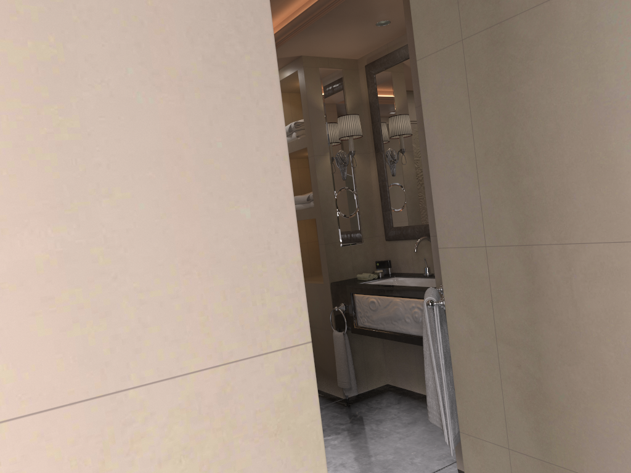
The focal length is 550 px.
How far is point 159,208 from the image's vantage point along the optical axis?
0.55 metres

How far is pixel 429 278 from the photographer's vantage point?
3596 millimetres

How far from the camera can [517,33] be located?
1499mm

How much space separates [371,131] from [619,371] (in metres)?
3.01

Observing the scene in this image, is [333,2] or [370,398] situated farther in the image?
[370,398]

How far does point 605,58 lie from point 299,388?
1153 millimetres

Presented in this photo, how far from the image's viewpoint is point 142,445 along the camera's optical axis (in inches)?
20.9

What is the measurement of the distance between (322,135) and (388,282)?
1159mm

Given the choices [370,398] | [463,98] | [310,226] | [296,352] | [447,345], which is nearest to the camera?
[296,352]

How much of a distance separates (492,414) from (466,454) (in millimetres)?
217

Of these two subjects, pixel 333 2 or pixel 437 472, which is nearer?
pixel 437 472

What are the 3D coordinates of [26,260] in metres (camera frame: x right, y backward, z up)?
(-0.26, -0.49, -0.02)

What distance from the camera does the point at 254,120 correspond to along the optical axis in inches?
24.0

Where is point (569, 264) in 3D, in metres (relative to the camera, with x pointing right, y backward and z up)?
(0.67, -1.45, -0.07)

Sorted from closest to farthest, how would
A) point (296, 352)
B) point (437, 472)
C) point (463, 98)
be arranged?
point (296, 352) → point (463, 98) → point (437, 472)

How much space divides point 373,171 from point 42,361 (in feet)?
12.4

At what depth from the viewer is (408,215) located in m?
3.87

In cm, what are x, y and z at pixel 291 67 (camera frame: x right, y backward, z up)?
(-18, -405, 125)

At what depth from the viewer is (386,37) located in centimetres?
374

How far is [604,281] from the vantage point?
4.51 ft

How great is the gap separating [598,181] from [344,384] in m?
2.70

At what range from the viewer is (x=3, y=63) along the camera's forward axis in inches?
19.0

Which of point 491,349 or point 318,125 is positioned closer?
point 491,349
